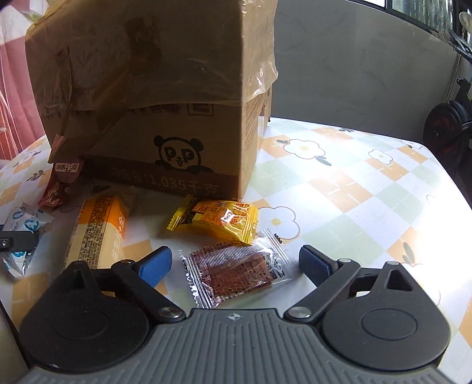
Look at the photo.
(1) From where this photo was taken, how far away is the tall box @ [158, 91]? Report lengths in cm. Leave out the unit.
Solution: 14
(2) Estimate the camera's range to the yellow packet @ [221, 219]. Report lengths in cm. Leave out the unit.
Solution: 17
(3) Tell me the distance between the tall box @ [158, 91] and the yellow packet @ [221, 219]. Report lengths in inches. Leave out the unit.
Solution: 4
